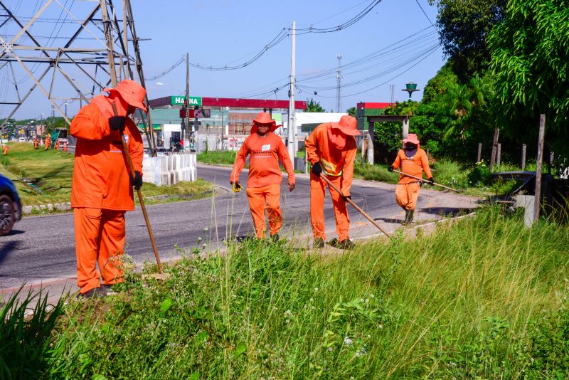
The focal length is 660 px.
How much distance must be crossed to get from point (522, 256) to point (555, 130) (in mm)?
4435

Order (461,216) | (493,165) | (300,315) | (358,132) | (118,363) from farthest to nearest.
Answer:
(493,165), (461,216), (358,132), (300,315), (118,363)

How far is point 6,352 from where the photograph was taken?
3350 millimetres

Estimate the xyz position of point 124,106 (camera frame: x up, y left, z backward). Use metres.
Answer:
(0.74, 1.42, -5.88)

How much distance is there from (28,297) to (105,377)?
2.91ft

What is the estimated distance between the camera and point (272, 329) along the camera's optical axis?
14.1 ft

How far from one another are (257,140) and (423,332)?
16.0ft

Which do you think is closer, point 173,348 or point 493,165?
point 173,348

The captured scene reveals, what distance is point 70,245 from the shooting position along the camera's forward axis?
9562 mm

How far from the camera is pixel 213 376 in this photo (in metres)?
3.61

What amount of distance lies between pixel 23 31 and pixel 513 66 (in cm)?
1609

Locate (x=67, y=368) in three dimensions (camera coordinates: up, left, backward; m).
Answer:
(-0.92, 1.12, -3.42)

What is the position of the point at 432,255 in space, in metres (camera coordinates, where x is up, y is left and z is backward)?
(-0.71, -1.63, -7.27)

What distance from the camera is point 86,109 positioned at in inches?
221

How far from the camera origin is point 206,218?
43.4 ft

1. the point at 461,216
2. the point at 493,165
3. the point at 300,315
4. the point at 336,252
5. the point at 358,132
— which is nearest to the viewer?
the point at 300,315

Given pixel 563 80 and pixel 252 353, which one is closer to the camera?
pixel 252 353

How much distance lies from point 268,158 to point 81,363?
17.6 ft

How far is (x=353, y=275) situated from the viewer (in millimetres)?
5926

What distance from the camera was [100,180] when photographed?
5684mm

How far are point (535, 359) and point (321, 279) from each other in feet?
5.93

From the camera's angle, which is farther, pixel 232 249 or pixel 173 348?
pixel 232 249

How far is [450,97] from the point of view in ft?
93.5
